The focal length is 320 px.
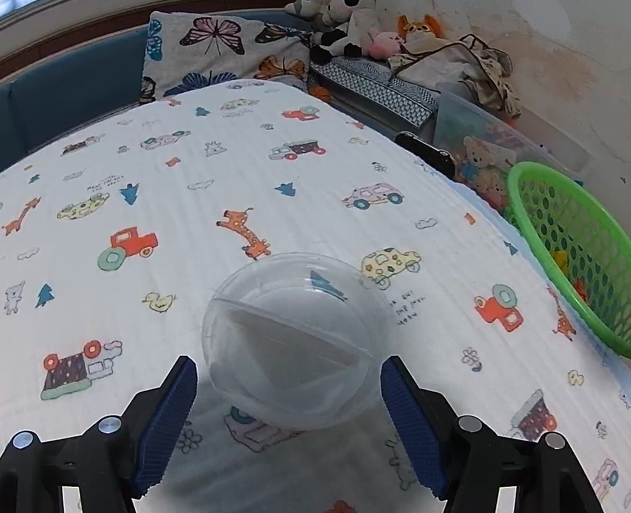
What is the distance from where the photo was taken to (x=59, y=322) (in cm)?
14.7

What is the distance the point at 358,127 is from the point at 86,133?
12.94 inches

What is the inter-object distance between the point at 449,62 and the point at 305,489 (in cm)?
108.7

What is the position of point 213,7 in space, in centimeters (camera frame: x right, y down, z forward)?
(-40.7, -110.4, 104.8)

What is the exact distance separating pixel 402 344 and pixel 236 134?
0.254m

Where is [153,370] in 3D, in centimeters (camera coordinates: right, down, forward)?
(-8.1, 5.7, 14.0)

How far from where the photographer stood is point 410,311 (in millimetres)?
182

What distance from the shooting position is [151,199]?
22.6 cm

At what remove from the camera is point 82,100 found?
751 millimetres

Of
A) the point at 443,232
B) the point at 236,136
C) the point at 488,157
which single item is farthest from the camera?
the point at 488,157

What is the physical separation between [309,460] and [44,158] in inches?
15.95

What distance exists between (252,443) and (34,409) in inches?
4.90

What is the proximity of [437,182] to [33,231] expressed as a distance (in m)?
0.359

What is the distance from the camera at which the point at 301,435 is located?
5.11 inches

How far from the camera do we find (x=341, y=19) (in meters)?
0.992

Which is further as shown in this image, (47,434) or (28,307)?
(28,307)

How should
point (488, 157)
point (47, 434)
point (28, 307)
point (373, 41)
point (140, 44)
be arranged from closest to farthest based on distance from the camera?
point (47, 434) < point (28, 307) < point (488, 157) < point (140, 44) < point (373, 41)

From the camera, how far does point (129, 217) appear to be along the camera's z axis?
211 mm

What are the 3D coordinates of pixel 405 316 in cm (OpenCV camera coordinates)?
(5.2, 3.4, 18.0)

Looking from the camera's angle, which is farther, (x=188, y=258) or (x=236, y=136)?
(x=236, y=136)

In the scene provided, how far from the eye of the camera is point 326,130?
0.323 m

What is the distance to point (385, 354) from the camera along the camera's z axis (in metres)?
0.162

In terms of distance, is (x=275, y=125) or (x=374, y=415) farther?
(x=275, y=125)
